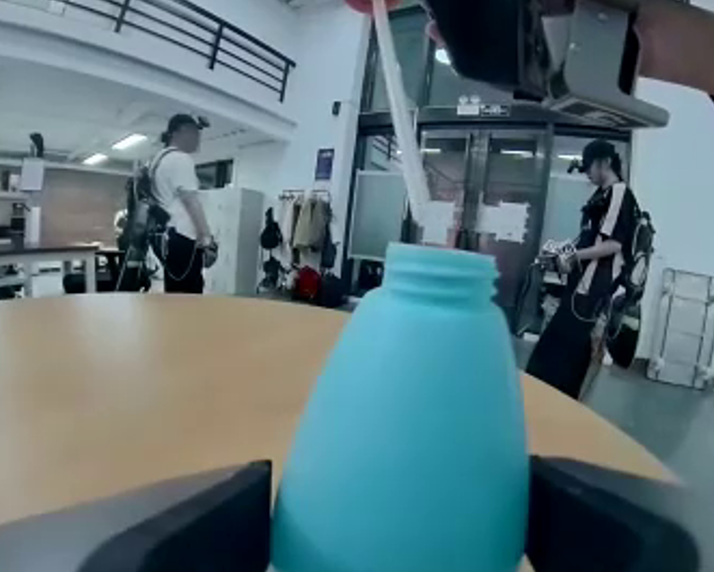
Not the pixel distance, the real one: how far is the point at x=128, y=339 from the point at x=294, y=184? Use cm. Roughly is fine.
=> 447 cm
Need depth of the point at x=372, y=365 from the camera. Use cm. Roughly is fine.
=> 6 cm
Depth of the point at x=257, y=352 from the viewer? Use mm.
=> 377 mm
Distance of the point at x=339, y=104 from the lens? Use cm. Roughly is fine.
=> 408 cm
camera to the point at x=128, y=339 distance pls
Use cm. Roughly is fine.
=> 37 cm
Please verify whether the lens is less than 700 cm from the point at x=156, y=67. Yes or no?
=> Yes
